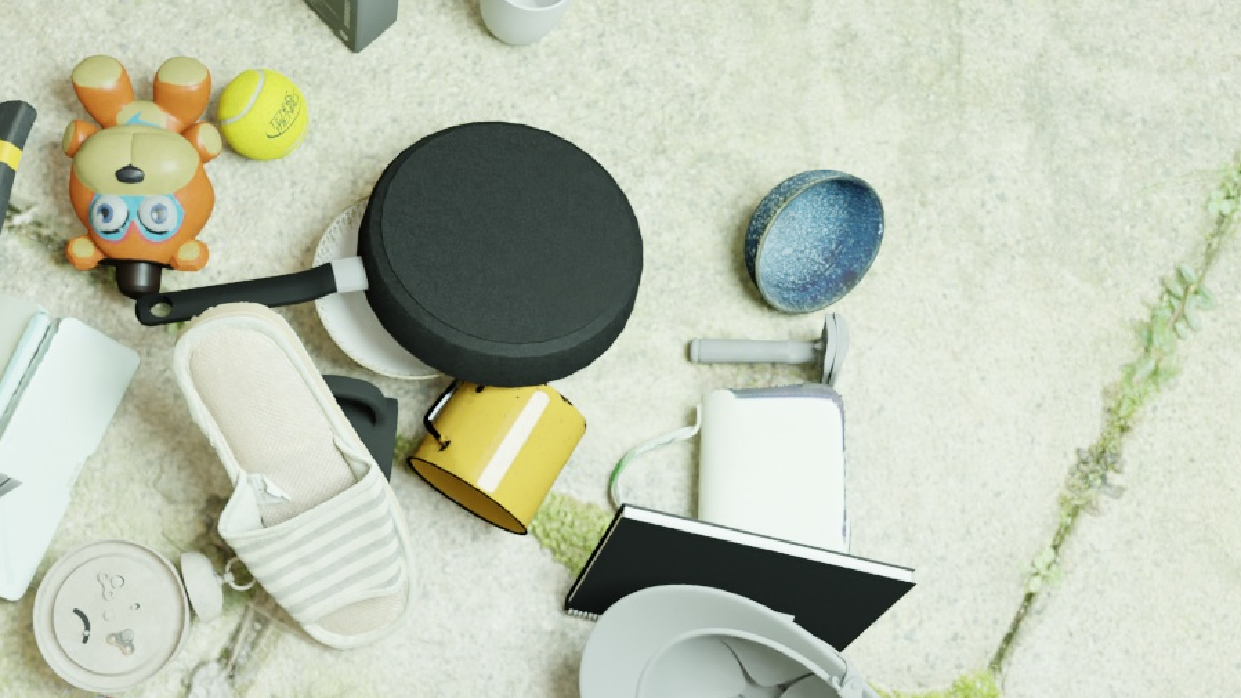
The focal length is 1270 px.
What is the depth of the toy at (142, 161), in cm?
91.1
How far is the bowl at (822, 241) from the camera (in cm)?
97.9
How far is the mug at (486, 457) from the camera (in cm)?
90.3
